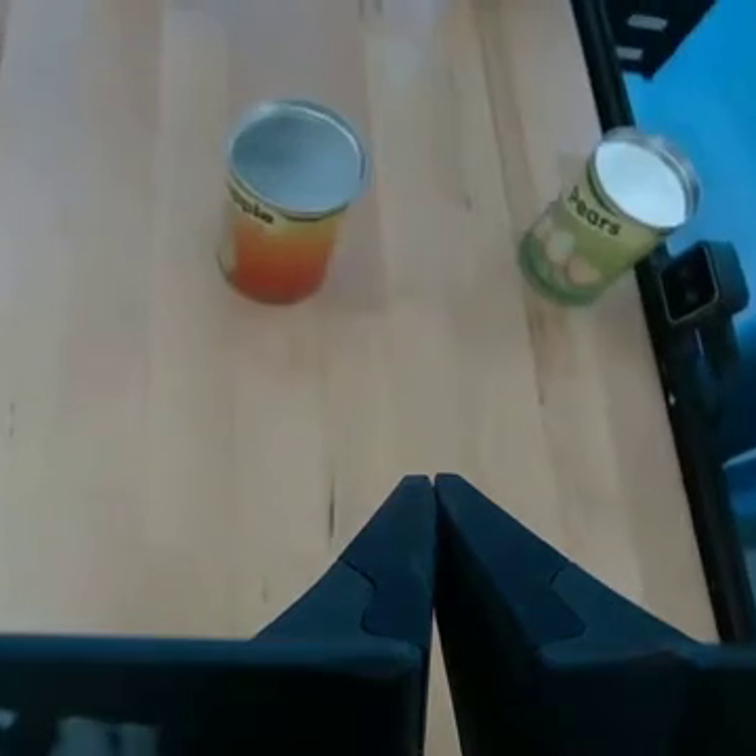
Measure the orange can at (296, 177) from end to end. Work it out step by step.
Physical span: about 11.0 cm
Endpoints: (287, 302), (302, 101)
Span in the image = sqrt((302 - 287)^2 + (302 - 101)^2) = 202 px
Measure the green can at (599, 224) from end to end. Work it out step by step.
Physical span: about 11.2 cm
Endpoints: (537, 287), (673, 150)
Span in the image = sqrt((673 - 537)^2 + (287 - 150)^2) = 193 px
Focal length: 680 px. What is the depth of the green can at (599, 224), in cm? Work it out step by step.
Depth = focal length * physical span / span in the image = 680 * 11.2 / 193 = 39.5 cm
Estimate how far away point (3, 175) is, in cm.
39.2
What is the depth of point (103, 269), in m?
0.388
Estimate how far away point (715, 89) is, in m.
1.875
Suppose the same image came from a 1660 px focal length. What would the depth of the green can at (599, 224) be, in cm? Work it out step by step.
Depth = focal length * physical span / span in the image = 1660 * 11.2 / 193 = 96.3 cm
